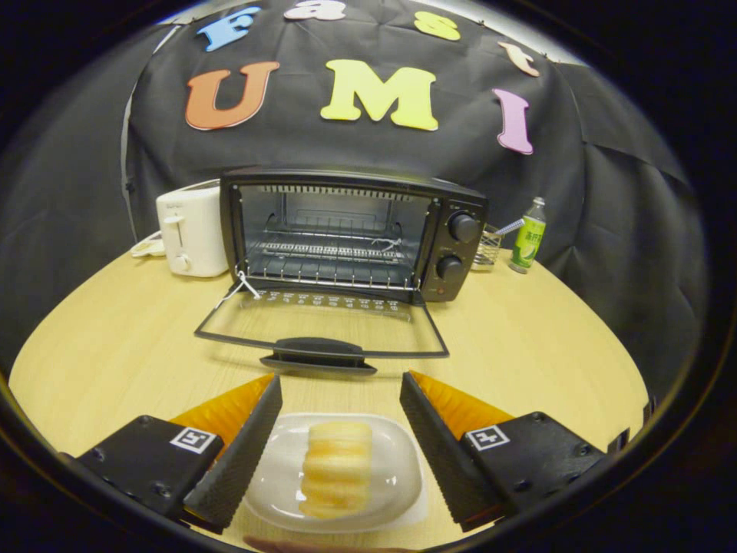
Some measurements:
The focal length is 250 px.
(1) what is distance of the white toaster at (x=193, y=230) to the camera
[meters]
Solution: 0.293 m
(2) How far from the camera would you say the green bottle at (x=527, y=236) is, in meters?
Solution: 0.492 m
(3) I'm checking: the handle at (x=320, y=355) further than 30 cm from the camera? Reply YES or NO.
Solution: NO
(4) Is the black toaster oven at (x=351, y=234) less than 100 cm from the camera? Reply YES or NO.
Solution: YES
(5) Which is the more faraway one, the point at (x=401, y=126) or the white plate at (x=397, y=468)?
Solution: the point at (x=401, y=126)
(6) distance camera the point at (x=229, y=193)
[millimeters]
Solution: 246 mm
